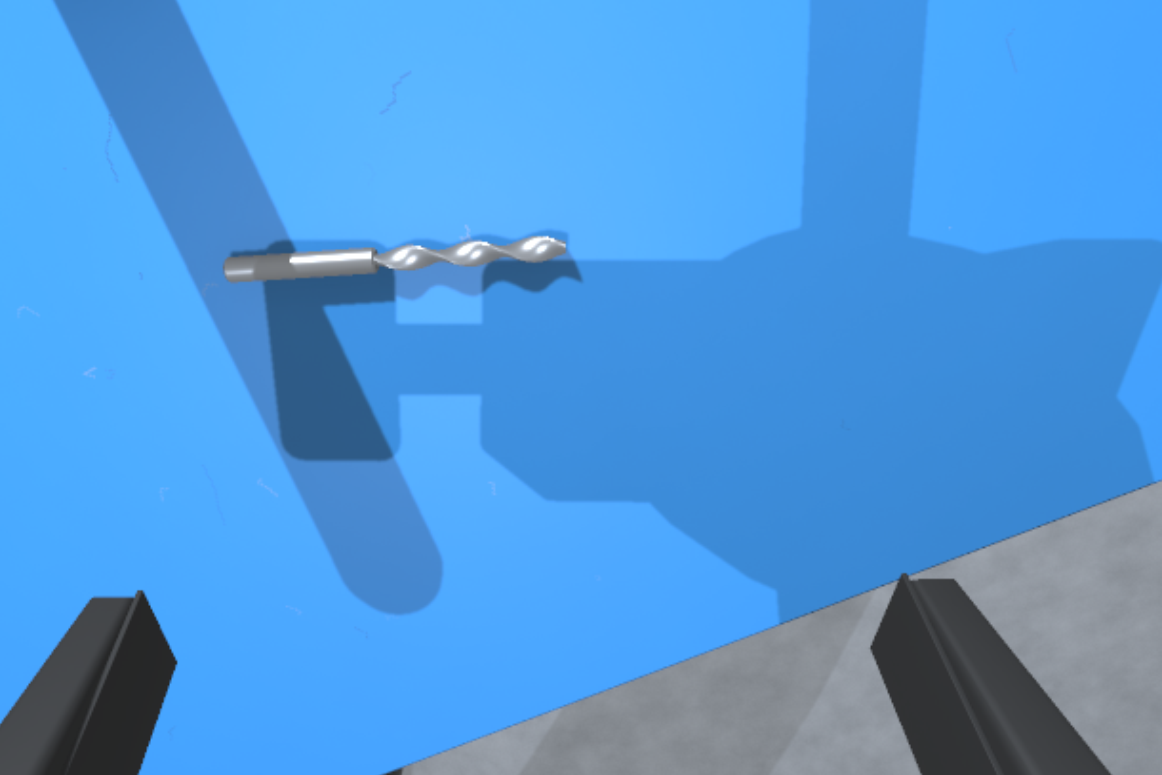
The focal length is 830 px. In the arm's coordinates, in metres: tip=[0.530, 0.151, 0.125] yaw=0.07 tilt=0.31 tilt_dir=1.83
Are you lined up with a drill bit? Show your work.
Drill bit: pixel (387, 259)
Going straight down, the gripper lands at: (537, 394)
Gap right in the picture ≈ -0.033 m
Gap up in the picture ≈ 0.034 m
Picture right, in the arm's axes = (cos(yaw), sin(yaw)) = (cos(0.07), sin(0.07)) = (0.998, 0.070)
Picture up, in the arm's axes = (-sin(yaw), cos(yaw)) = (-0.070, 0.998)
Move = gap right × picture right + gap up × picture up = -0.033 × (0.998, 0.070) + 0.034 × (-0.070, 0.998) = (-0.035, 0.032) m
New position = tip + move = (0.530, 0.151) + (-0.035, 0.032) = (0.495, 0.183) m
Distance to move = √((-0.035)² + 0.032²) = 0.047 m
Lined up (within 0.02 m)? 0.047 ≥ 0.02, so no
